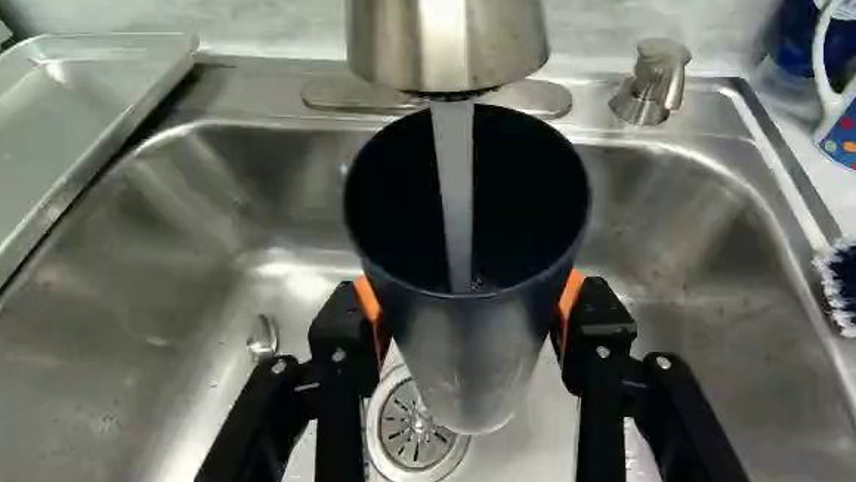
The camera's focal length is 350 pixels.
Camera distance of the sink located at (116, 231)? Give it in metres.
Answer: around 0.295m
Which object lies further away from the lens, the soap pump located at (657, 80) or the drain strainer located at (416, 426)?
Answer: the drain strainer
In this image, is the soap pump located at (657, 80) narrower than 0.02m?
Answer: no
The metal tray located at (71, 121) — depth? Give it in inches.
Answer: around 12.8in
